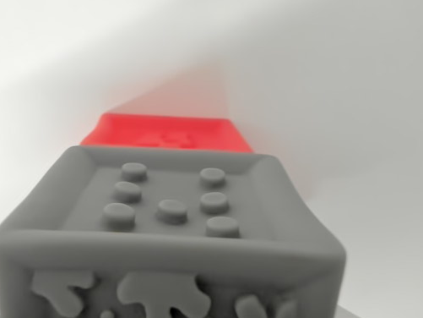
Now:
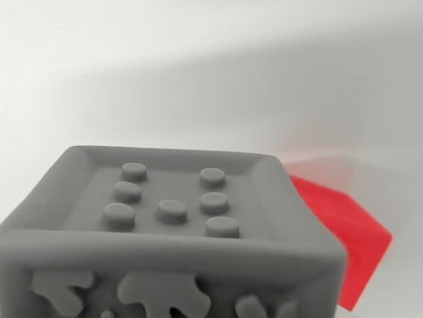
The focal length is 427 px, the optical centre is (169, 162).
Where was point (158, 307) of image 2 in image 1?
moved
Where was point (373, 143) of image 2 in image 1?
[234, 33]
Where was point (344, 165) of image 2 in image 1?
[205, 77]
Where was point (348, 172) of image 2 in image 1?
[215, 86]
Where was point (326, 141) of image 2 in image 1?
[167, 50]
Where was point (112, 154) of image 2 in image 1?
moved
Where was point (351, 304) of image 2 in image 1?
hidden
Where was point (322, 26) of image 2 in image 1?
out of view
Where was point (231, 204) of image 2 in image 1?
moved
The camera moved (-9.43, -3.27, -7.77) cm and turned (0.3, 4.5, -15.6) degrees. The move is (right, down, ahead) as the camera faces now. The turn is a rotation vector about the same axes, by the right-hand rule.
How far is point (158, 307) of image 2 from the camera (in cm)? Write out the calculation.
Match in image 1: it moved, so can't triangulate
Estimated depth ≈ 7.3 cm
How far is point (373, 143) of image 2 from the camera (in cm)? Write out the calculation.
Match in image 1: (234, 33)
Lens distortion: small
With the camera's turn undone = (234, 33) rotated by (-0.3, -4.5, 15.6) degrees = (232, 54)
Disparity in x = 232 - 373 = -141 px
Pixels from centre = 232 - 169 = 63 px
Depth = (focal length · move right - pixels from centre · move ahead) / disparity = (427 · (-9.43) - 63 · (-7.77)) / (-141) = (-4026.61 - (-489.51)) / (-141) = -3537.1 / (-141) = 25.1 cm
